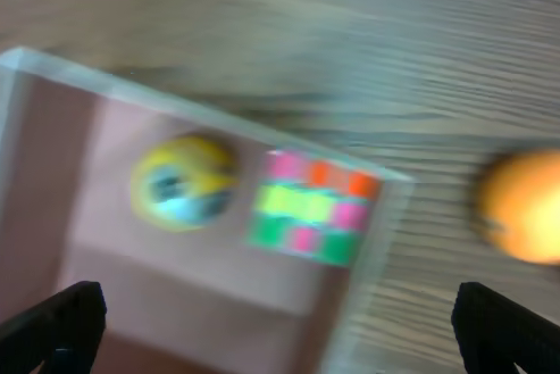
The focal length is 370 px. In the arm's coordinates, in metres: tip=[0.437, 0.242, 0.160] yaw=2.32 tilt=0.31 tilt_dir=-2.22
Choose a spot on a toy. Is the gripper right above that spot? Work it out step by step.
Toy: pixel (183, 174)
Where the gripper would land: (284, 208)
Offset right in the picture ≈ -0.059 m
Offset up in the picture ≈ 0.016 m
Picture right, in the arm's axes = (cos(yaw), sin(yaw)) = (cos(2.32), sin(2.32)) = (-0.681, 0.732)
Picture up, in the arm's axes = (-sin(yaw), cos(yaw)) = (-0.732, -0.681)
Move = offset right × picture right + offset up × picture up = -0.059 × (-0.681, 0.732) + 0.016 × (-0.732, -0.681) = (0.028, -0.054) m
Target = tip + move = (0.437, 0.242) + (0.028, -0.054) = (0.465, 0.188) m
Length of the move = √(0.028² + (-0.054)²) = 0.061 m
Lined up (within 0.02 m)? 0.061 ≥ 0.02, so no
